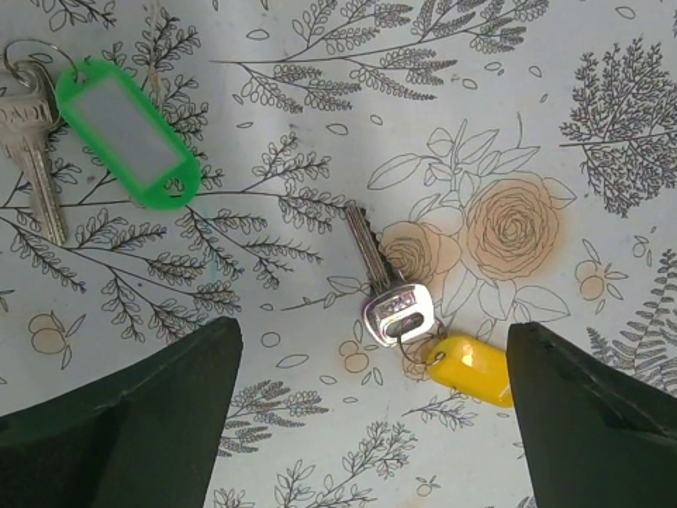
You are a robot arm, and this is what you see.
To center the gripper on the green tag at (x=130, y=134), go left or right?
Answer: left
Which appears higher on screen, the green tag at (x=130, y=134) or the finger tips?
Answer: the green tag at (x=130, y=134)
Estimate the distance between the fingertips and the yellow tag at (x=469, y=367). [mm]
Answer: 67 mm
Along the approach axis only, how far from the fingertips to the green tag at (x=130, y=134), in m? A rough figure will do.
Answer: 0.05 m
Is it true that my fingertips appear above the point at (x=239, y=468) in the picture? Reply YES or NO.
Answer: YES
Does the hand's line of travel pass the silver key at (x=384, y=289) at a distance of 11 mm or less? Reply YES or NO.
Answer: NO
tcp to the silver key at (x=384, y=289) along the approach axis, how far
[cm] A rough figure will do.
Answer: 4 cm
